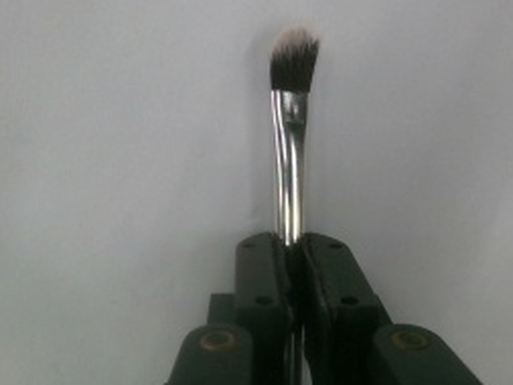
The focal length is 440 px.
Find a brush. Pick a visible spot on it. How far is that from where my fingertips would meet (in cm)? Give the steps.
Where the fingertips would meet: pixel (285, 272), depth ≈ 11.4 cm
Brush: pixel (297, 47), depth ≈ 8.7 cm
Ahead = object depth - fingertip depth = 8.7 - 11.4 = -2.7 cm
Right of the fingertips ≈ 0.0 cm
Down from the fingertips ≈ -4.6 cm
Total distance = √(ahead² + right² + down²) = √((-2.7)² + 0.0² + (-4.6)²) = 5.3 cm
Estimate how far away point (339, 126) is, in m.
0.10
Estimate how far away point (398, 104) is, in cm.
10.3
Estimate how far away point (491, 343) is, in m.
0.11
